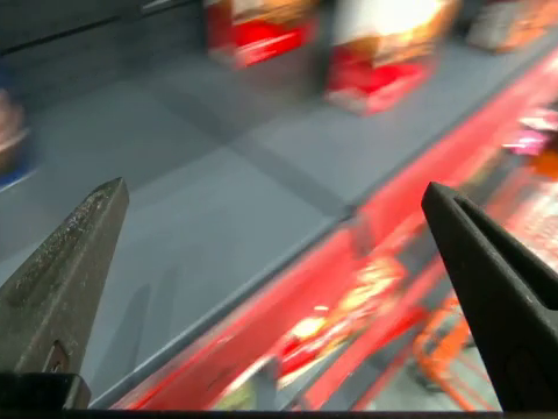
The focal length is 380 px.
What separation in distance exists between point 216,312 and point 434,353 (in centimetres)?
95.2

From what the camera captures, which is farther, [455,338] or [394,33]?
[455,338]

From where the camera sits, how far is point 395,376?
101.0 cm

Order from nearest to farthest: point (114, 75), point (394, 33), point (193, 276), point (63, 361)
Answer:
point (63, 361) → point (193, 276) → point (394, 33) → point (114, 75)

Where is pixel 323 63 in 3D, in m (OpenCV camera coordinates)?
(0.047, -0.156, 0.414)

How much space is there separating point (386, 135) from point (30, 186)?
288 millimetres

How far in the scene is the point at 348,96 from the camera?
13.98 inches

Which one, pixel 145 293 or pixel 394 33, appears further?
pixel 394 33

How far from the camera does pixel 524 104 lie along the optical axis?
42.1 cm

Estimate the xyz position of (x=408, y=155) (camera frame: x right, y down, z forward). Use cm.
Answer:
(10.4, -4.4, 31.8)

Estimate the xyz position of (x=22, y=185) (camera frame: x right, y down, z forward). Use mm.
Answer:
(-192, -18, 267)

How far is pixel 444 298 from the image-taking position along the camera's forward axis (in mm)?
1072

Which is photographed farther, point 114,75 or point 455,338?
point 455,338

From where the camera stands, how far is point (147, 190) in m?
0.273

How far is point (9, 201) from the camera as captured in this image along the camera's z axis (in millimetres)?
256

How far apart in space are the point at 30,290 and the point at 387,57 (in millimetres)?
316

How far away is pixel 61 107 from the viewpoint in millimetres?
335

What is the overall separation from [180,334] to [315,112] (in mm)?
233

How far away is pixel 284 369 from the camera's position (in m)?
0.527

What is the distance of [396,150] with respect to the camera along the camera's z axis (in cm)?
32.1

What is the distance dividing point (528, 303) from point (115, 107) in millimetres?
346

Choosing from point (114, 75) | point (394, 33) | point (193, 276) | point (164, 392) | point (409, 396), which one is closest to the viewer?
point (164, 392)

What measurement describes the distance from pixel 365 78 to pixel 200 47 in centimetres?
19.8
